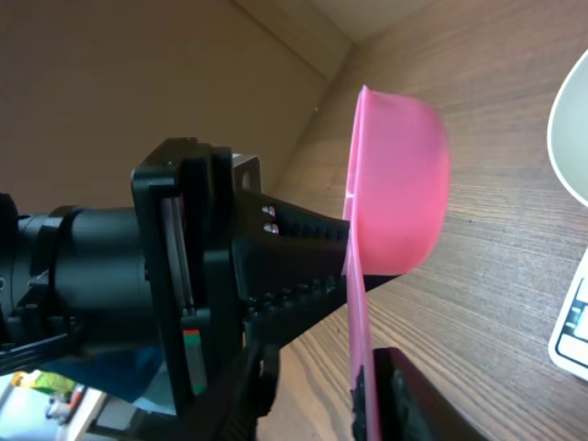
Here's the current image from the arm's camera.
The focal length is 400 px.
Let me know the depth of the point at column 284, row 52.
Options: 1489 millimetres | 864 millimetres | 501 millimetres | 2568 millimetres

864 millimetres

Let me know the depth of the point at column 249, row 26.
Options: 836 millimetres | 465 millimetres

836 millimetres

Let me know the depth of the point at column 581, row 196.
Options: 396 millimetres | 188 millimetres | 42 millimetres | 89 millimetres

188 millimetres

Let me know the depth of the point at column 80, row 34.
Options: 1310 millimetres | 2295 millimetres | 747 millimetres

747 millimetres

Let me know the depth of the point at column 271, row 303.
Options: 290 millimetres | 147 millimetres | 1129 millimetres | 572 millimetres

147 millimetres

